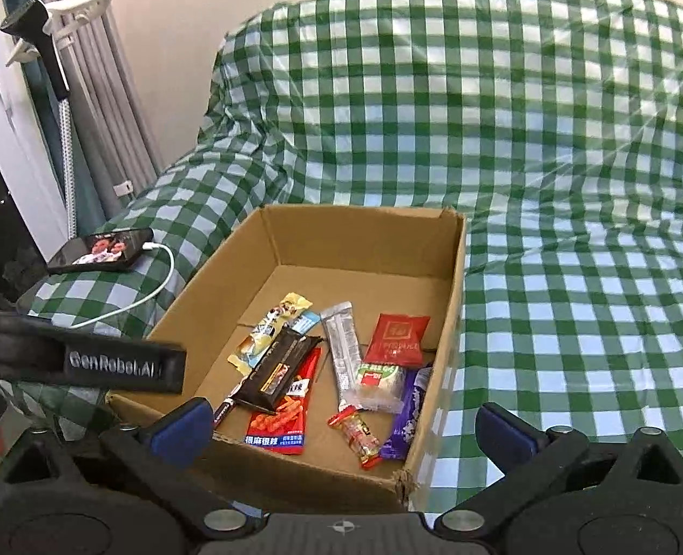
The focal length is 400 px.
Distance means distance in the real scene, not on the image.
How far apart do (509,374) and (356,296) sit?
221 millimetres

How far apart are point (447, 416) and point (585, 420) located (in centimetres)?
15.1

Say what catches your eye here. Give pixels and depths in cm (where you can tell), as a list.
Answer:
- phone (101, 249): 46.0 cm
- orange-red pouch (284, 417): 38.4 cm
- purple bar (408, 417)
- green checked cloth (592, 217): 61.9 cm
- pale yellow-and-blue stick pack (274, 330): 47.5 cm
- green label (379, 384): 36.2 cm

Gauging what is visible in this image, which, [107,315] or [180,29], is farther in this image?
[180,29]

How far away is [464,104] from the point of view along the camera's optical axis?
2.221 ft

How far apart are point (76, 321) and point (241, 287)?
0.731 feet

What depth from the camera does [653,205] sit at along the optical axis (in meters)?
0.60

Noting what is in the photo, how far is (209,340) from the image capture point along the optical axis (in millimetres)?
467

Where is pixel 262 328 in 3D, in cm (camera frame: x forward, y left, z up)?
(46.9, 9.3, -6.0)

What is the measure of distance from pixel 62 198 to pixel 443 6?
1010mm

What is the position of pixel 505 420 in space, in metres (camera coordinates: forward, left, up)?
(0.105, -0.048, -0.041)

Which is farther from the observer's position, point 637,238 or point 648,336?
point 637,238

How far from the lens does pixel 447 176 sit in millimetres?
731

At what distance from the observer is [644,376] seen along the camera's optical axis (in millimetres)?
366

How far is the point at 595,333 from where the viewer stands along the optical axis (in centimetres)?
43.7

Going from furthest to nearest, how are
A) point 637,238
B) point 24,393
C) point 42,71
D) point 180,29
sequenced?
point 180,29, point 42,71, point 637,238, point 24,393

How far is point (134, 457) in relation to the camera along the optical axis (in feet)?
0.24

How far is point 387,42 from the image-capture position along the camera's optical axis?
668 millimetres
